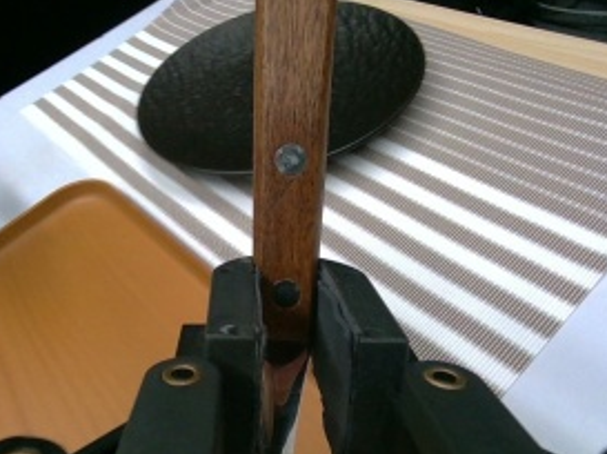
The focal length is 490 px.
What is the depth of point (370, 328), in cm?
7.2
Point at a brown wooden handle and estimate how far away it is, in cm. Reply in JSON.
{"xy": [294, 23], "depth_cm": 7.7}
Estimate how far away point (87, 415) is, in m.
0.241
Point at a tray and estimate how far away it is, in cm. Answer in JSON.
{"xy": [14, 350], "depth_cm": 27.8}
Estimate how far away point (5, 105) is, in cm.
47.2
